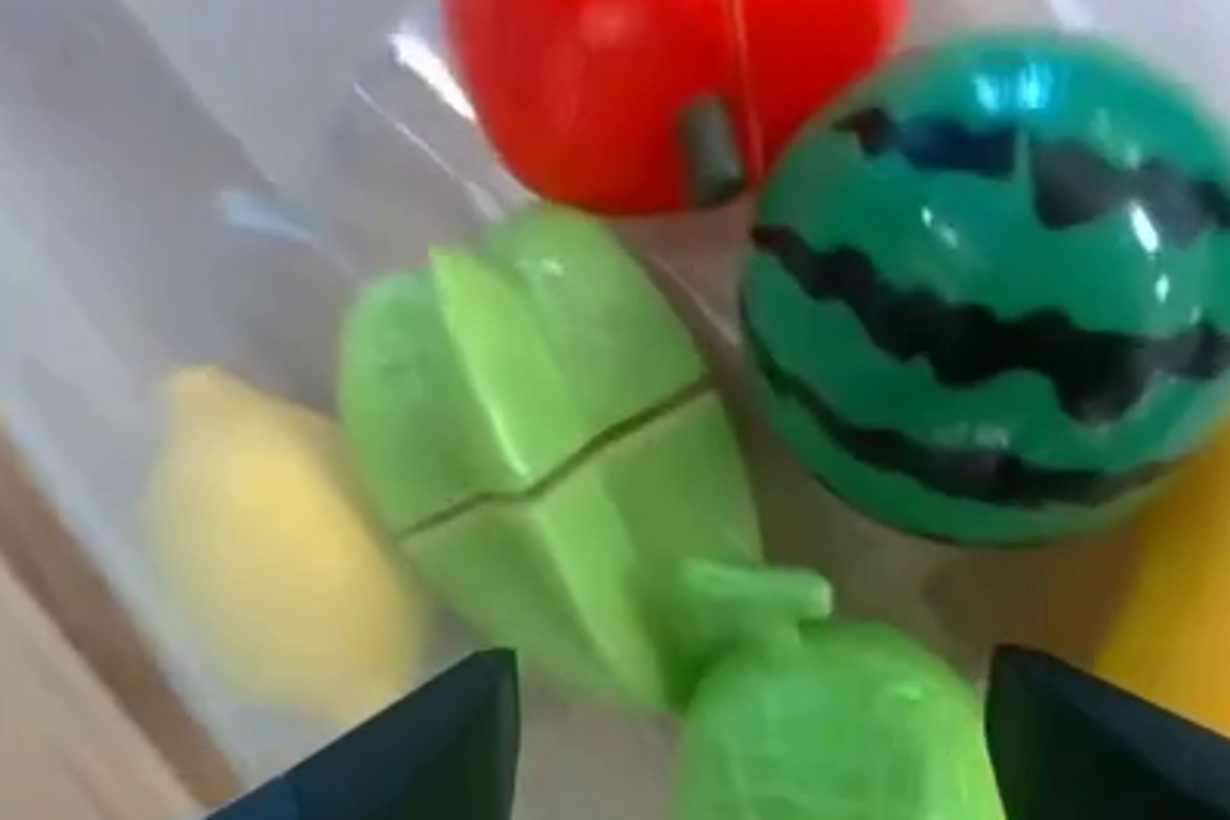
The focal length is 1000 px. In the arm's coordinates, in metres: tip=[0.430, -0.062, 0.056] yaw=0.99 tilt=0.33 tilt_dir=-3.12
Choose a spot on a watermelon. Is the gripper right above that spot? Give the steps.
Watermelon: pixel (1015, 285)
Going straight down, the gripper lands at: (772, 645)
Error right in the picture ≈ 0.025 m
Error up in the picture ≈ 0.042 m
Picture right, in the arm's axes = (cos(yaw), sin(yaw)) = (cos(0.99), sin(0.99)) = (0.549, 0.836)
Picture up, in the arm's axes = (-sin(yaw), cos(yaw)) = (-0.836, 0.549)
Move = error right × picture right + error up × picture up = 0.025 × (0.549, 0.836) + 0.042 × (-0.836, 0.549) = (-0.021, 0.044) m
Goal = tip + move = (0.430, -0.062) + (-0.021, 0.044) = (0.409, -0.018) m
Distance to move = √((-0.021)² + 0.044²) = 0.049 m
Lined up (within 0.02 m)? 0.049 ≥ 0.02, so no
